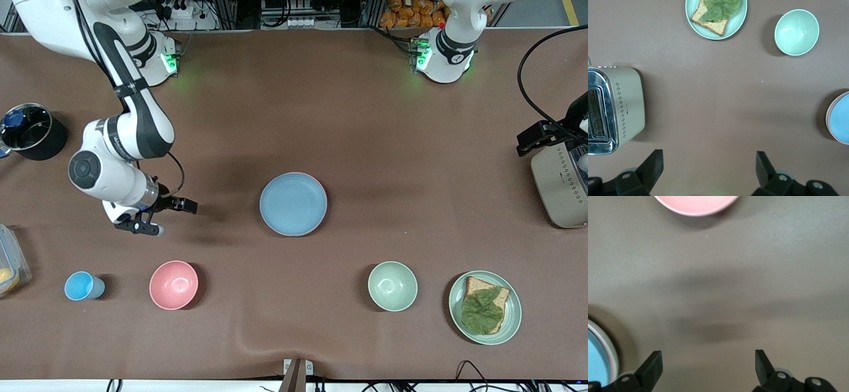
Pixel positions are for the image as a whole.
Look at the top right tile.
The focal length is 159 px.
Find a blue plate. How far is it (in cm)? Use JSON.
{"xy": [840, 118], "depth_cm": 55.8}
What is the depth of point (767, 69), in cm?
56.0
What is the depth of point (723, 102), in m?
0.590
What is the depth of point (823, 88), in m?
0.565
